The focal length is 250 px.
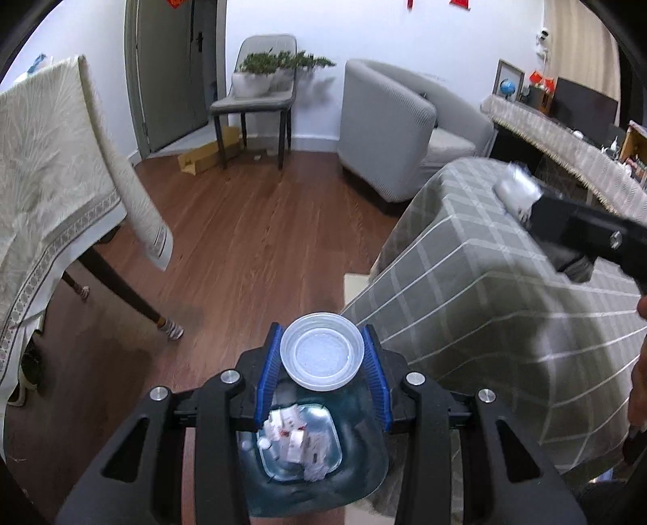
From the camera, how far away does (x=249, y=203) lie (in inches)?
42.75

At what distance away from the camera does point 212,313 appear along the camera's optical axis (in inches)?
27.12

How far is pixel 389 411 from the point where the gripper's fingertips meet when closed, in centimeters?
6.9

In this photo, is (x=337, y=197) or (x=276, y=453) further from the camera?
(x=337, y=197)

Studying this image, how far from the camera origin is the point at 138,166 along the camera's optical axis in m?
1.470

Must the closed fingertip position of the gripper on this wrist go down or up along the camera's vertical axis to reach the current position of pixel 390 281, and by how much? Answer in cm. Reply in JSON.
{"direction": "up", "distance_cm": 2.1}

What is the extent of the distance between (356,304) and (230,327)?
497 mm

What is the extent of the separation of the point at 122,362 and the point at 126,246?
564mm

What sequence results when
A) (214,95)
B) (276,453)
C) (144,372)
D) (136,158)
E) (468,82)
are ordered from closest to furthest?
(276,453), (144,372), (468,82), (136,158), (214,95)

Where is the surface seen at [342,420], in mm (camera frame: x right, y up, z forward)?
(48, -347, 487)

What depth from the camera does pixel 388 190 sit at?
38.11 inches

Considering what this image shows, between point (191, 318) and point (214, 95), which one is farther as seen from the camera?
point (214, 95)

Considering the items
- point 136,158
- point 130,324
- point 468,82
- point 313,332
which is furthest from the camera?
point 136,158

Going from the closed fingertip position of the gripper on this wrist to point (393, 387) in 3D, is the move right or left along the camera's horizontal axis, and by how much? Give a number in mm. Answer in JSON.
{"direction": "right", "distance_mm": 24}

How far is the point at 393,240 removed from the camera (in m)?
0.398

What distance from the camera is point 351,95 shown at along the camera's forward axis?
91.0cm

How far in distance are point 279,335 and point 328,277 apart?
70.8 cm

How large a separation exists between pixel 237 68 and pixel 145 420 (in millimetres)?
1631

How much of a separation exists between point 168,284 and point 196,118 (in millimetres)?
2099

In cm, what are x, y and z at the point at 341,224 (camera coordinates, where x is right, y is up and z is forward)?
(8.0, 17.8, 101.2)

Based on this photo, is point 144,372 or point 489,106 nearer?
point 144,372

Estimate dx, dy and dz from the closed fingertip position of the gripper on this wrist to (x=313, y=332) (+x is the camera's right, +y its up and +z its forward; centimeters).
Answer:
(-0.4, 0.1, -0.4)

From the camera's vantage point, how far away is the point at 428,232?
20.3cm

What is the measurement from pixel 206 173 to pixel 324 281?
1.039 meters

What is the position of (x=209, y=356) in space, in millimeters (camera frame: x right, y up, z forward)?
(-306, -243, 597)

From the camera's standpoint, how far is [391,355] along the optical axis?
0.307 ft

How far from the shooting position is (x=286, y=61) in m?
0.945
